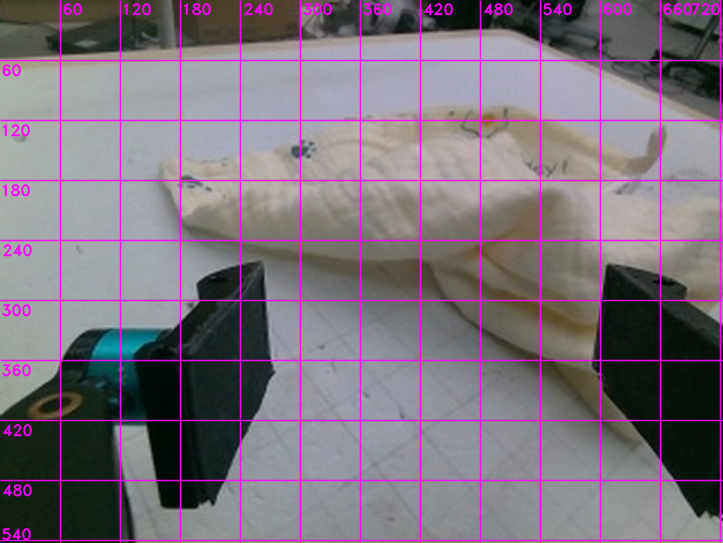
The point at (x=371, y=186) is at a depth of 19.5 cm.
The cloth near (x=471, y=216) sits 18.3 cm from the camera.
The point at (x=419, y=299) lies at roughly 21.0 cm from the camera.
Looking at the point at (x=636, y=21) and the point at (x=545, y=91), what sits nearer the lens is the point at (x=545, y=91).
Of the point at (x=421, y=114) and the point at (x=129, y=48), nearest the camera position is the point at (x=421, y=114).
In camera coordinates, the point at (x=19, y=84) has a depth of 30.5 cm.
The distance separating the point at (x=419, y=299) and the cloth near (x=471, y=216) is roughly 4.6 cm.
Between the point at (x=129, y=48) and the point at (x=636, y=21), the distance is 365.6 cm.
